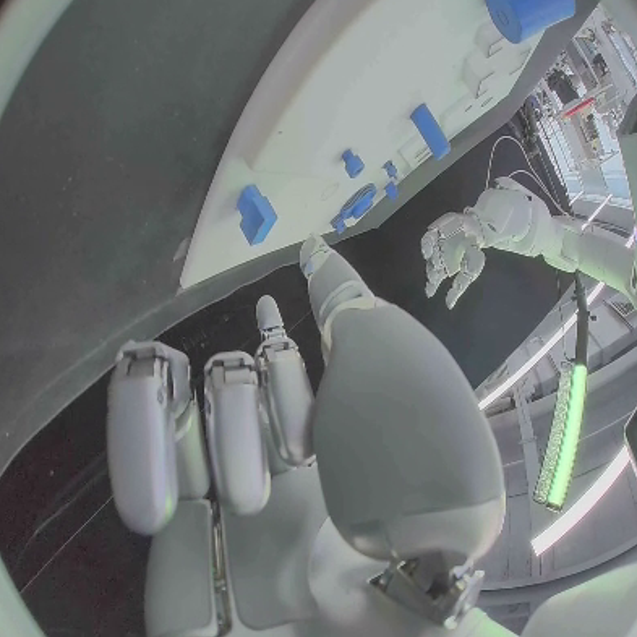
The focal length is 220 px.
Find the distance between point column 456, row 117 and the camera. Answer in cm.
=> Estimated at 20.3 centimeters.
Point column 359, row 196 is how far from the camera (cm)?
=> Somewhere near 28.2 centimeters.
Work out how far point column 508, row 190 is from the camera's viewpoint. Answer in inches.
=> 10.7 inches, roughly.
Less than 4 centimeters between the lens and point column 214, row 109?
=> nope
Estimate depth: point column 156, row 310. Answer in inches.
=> 6.6 inches.
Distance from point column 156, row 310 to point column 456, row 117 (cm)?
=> I'd say 37.9 centimeters.
